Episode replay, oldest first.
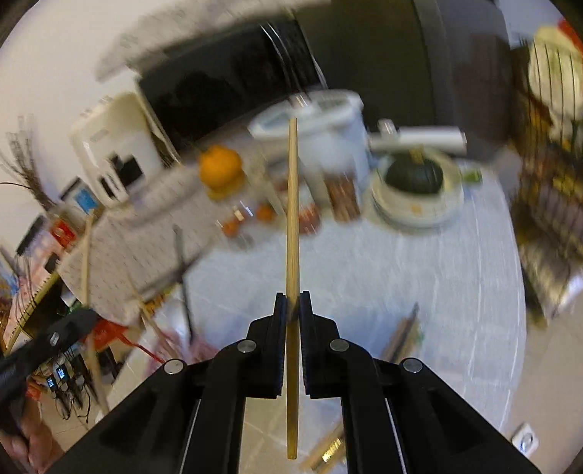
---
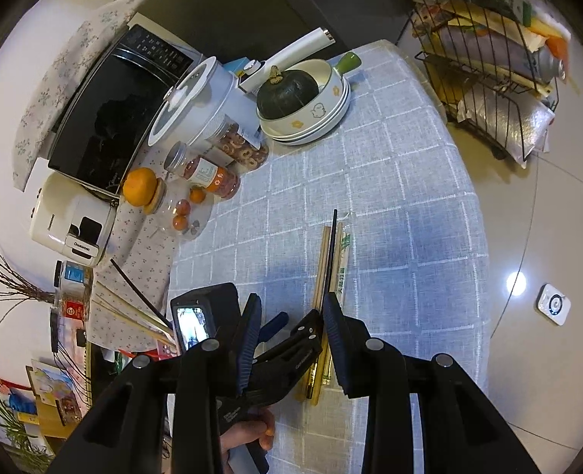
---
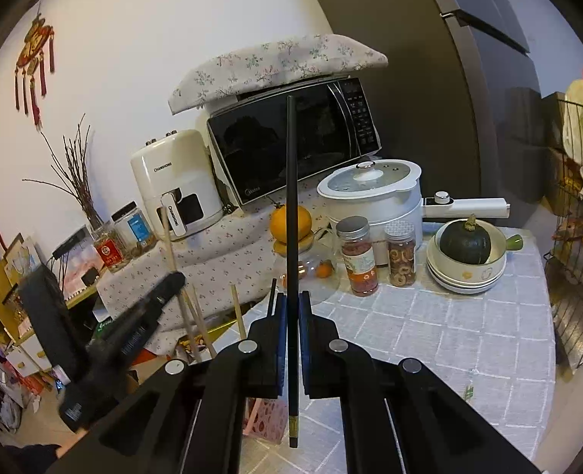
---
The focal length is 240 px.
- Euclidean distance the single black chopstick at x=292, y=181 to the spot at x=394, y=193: 33.6 cm.
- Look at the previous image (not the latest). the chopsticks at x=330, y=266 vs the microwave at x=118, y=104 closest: The chopsticks.
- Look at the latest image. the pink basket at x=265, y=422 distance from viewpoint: 21.6 cm.
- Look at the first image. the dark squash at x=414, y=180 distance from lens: 31.2 cm.
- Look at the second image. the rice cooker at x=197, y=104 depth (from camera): 34.7 cm.
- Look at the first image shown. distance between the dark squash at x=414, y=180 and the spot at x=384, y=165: 7.7 cm.
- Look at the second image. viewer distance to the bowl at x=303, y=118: 31.4 cm.
